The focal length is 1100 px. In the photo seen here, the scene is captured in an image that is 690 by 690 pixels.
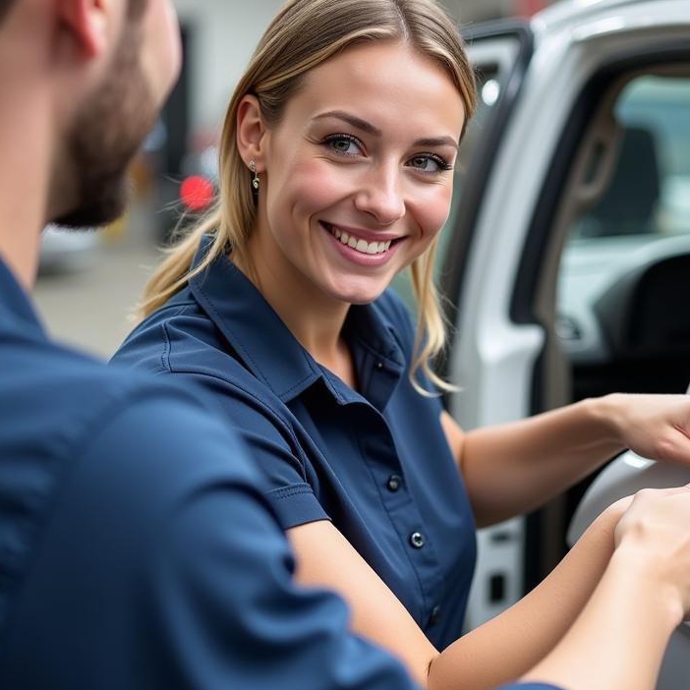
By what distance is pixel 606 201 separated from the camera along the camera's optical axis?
3.87m

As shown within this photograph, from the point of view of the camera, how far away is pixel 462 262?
2469mm

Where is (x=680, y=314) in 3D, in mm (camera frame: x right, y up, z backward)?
(910, 84, -2998)

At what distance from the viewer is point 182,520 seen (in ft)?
2.40

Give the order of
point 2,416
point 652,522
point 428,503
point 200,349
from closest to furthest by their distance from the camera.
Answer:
point 2,416 → point 652,522 → point 200,349 → point 428,503

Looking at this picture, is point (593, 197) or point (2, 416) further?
point (593, 197)

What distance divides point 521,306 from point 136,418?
177 cm

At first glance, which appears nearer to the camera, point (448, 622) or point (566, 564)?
point (566, 564)

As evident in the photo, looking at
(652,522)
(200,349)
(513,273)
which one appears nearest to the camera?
(652,522)

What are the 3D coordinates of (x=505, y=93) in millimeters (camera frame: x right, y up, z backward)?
(350, 546, -2394)

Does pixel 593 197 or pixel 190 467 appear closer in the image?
pixel 190 467

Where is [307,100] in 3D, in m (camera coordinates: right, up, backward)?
(-0.05, 0.34, -1.53)

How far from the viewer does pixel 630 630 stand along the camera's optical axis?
3.37ft

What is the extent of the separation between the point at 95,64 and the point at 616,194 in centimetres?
318

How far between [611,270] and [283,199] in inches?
89.6

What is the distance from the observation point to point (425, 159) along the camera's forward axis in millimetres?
1606

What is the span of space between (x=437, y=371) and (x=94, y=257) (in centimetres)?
1109

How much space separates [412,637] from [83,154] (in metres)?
0.72

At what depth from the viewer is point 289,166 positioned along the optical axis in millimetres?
1547

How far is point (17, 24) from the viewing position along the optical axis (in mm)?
840

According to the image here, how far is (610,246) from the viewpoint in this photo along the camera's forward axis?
3.98 metres

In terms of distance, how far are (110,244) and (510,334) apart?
13029 mm

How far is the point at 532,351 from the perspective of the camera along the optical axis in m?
2.42
